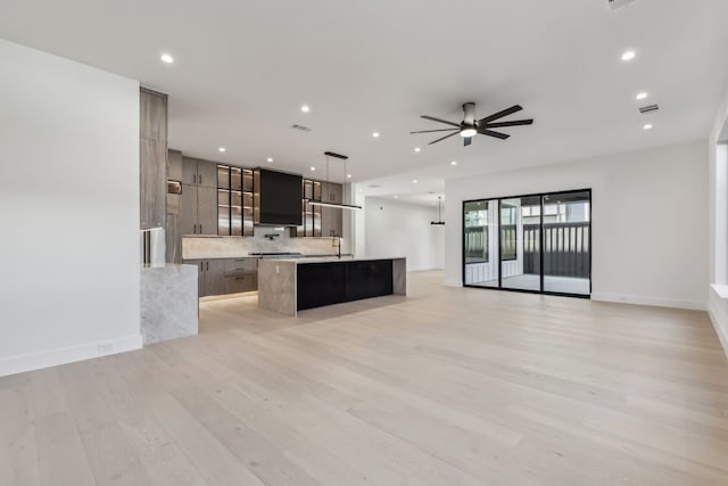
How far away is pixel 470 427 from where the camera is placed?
7.03ft

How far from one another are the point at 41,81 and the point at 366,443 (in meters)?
4.37

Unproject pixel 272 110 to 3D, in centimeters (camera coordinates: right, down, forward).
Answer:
(-127, -184, 464)

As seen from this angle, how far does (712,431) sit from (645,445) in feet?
1.82

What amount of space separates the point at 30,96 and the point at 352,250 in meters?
7.37

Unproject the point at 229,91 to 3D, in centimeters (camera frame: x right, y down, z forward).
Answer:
(-164, -184, 405)

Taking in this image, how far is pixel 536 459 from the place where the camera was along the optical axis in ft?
5.98

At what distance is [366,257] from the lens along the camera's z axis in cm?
699

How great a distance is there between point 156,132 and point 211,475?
387 centimetres

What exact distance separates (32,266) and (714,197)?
27.0 ft

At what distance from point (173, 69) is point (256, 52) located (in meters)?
1.04

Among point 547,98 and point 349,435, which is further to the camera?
point 547,98

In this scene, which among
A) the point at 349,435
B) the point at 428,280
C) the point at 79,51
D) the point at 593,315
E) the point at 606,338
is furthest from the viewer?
the point at 428,280

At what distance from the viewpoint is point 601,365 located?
3219 millimetres

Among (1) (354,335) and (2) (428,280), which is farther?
(2) (428,280)

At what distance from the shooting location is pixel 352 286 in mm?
6824

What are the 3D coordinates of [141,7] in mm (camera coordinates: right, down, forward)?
(-1737, -1840, 2607)

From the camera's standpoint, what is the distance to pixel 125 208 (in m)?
3.70

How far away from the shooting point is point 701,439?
6.56 ft

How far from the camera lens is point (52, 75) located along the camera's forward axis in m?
3.29

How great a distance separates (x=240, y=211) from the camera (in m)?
7.75

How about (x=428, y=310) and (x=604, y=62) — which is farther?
(x=428, y=310)

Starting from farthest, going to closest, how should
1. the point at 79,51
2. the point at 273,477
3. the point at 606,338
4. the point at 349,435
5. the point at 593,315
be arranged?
the point at 593,315 → the point at 606,338 → the point at 79,51 → the point at 349,435 → the point at 273,477
